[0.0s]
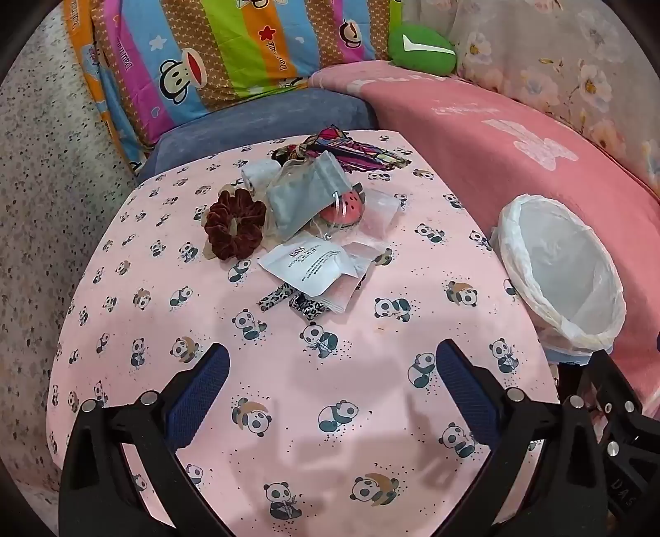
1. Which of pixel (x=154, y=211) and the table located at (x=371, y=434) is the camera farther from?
Pixel (x=154, y=211)
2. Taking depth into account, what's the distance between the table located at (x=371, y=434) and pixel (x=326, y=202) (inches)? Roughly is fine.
Approximately 9 inches
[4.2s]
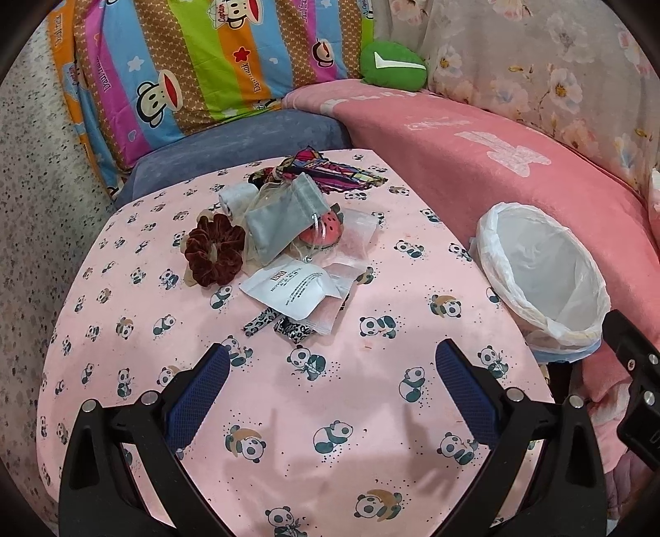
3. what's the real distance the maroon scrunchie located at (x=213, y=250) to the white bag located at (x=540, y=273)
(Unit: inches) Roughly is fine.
Approximately 22 inches
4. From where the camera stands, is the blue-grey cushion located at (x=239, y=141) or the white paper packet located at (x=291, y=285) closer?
The white paper packet
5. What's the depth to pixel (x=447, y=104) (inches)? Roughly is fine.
Approximately 31 inches
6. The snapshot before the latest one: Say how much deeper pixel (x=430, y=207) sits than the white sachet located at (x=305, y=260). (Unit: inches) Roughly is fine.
Approximately 4 inches
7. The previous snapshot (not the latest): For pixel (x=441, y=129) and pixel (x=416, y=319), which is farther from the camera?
Pixel (x=441, y=129)
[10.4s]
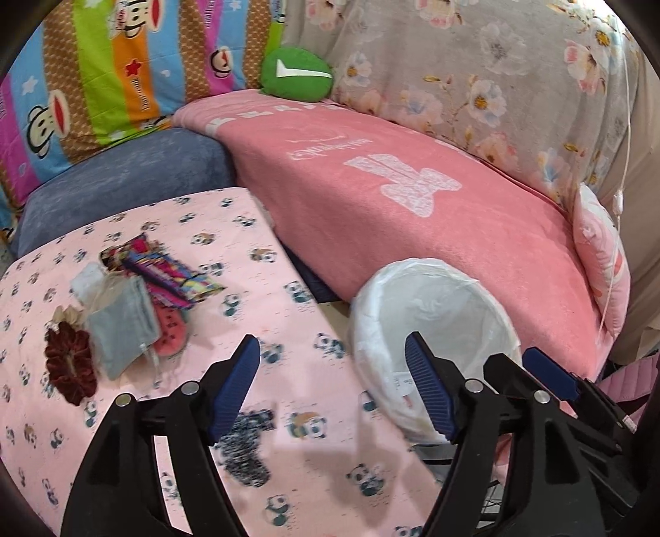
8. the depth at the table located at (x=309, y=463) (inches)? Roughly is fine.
Approximately 7 inches
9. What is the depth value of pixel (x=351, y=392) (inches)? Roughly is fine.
Approximately 9 inches
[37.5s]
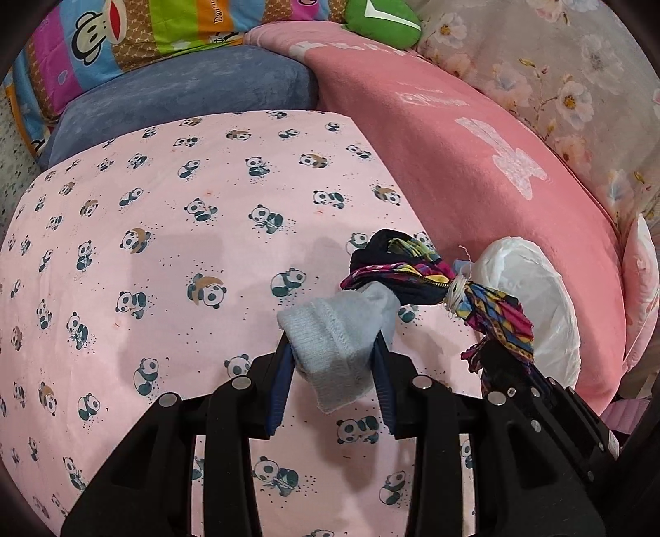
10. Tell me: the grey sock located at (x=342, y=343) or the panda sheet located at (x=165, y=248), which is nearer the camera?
The grey sock
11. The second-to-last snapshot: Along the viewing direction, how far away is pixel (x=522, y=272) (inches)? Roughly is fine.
Approximately 15 inches
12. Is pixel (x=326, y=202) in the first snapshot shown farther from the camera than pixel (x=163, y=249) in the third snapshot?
No
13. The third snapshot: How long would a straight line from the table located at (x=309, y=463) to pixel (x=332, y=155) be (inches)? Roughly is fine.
Approximately 22 inches
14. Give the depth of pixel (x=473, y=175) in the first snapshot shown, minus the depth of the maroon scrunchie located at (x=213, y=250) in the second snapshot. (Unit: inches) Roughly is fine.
7 inches
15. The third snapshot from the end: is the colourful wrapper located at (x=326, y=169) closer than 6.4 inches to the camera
No
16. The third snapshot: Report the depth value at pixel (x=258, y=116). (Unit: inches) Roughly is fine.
Approximately 28 inches
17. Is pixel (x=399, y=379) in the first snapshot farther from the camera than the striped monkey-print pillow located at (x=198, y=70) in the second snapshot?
No
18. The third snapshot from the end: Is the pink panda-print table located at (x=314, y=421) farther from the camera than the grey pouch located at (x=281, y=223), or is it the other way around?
The grey pouch
